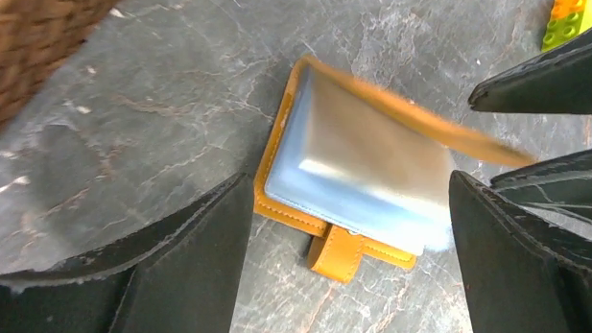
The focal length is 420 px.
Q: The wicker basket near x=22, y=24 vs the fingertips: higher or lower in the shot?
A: Higher.
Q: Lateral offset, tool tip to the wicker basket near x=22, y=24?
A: 82mm to the left.
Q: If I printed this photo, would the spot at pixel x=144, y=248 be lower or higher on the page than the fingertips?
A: Lower.
